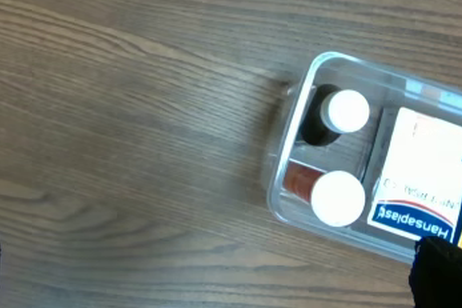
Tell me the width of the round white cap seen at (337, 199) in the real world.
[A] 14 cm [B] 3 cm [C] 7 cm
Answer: B
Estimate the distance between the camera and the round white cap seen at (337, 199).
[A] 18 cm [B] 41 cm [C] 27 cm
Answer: C
